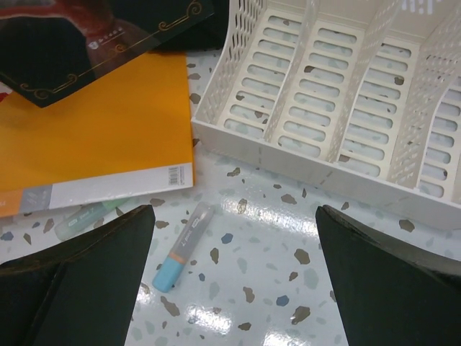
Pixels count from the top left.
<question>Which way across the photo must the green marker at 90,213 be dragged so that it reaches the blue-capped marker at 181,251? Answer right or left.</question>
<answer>right</answer>
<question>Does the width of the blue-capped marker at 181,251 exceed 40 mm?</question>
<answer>no</answer>
